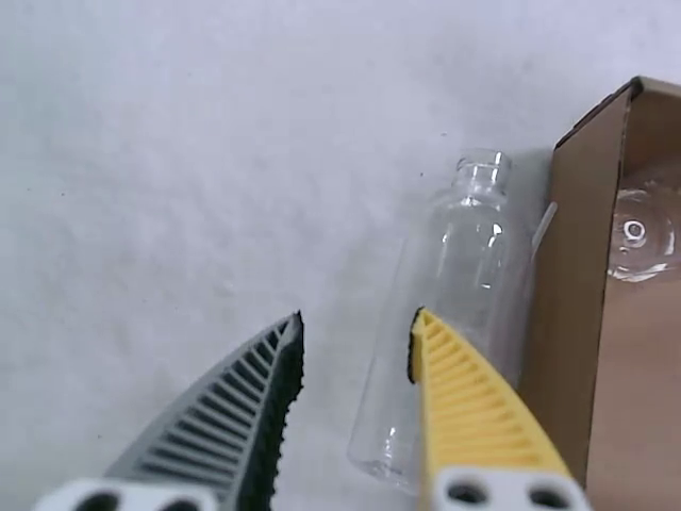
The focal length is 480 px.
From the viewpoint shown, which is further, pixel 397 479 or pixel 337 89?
pixel 337 89

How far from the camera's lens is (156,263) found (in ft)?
0.59

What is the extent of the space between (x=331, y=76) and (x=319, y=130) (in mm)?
25

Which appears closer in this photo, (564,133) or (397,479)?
(397,479)

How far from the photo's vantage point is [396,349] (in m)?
0.18

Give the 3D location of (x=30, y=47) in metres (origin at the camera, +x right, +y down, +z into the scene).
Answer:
(-0.125, -0.085, 0.193)

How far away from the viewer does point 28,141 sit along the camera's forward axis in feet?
0.61

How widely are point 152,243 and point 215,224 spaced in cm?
2.4

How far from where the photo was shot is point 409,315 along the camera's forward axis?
18.2 centimetres

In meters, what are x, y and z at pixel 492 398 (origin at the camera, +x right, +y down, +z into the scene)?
(0.032, 0.029, 0.101)

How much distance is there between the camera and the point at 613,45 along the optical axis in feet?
0.71

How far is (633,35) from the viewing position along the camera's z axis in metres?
0.22

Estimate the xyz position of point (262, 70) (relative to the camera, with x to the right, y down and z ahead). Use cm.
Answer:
(-3.2, -7.7, 19.9)

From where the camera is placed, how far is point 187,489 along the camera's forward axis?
73 mm

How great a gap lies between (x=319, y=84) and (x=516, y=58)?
0.09 metres

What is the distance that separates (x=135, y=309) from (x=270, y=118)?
90 millimetres

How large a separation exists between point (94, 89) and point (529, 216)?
0.18 meters

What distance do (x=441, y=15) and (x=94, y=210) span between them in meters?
0.17

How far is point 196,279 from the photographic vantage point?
0.585 ft

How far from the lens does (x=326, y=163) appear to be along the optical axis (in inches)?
7.57

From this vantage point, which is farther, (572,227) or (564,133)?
(564,133)
